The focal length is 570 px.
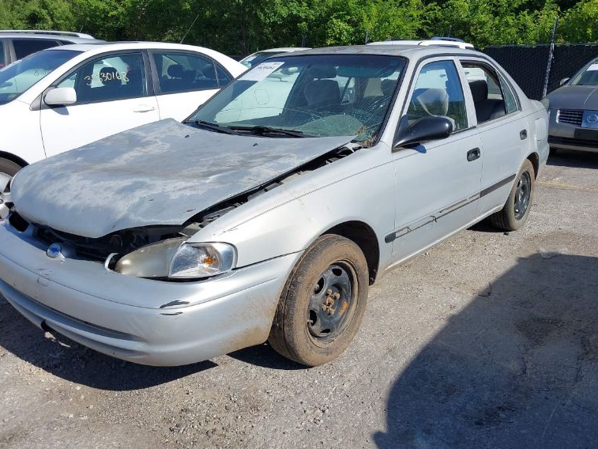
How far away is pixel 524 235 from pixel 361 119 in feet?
8.58

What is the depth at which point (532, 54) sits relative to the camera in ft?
47.6

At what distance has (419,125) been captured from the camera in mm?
3570

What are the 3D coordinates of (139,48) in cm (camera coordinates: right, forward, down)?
(-174, 628, -192)

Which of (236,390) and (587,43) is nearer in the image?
(236,390)

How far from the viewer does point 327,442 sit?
2.67m

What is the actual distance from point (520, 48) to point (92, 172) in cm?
1403

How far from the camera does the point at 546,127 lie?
565 centimetres

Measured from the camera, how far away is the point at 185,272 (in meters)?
2.62

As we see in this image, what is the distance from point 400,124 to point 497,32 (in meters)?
16.2

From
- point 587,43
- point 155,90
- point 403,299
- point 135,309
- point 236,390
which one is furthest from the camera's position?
point 587,43

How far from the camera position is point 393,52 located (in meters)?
4.02

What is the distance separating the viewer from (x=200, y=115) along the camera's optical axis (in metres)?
4.33

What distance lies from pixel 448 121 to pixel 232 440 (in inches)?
88.7

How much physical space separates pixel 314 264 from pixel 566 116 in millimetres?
7053

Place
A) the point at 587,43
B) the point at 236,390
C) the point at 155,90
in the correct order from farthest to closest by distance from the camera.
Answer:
1. the point at 587,43
2. the point at 155,90
3. the point at 236,390

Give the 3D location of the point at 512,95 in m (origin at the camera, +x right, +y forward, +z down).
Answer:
(1.91, 5.11, -1.16)

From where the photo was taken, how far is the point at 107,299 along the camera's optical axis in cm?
260

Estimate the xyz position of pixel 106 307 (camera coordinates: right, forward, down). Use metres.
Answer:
(-0.87, 2.59, 0.37)

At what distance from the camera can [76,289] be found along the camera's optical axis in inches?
106

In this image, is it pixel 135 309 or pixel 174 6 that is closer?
pixel 135 309

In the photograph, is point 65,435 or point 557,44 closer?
point 65,435

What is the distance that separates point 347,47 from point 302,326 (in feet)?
7.60
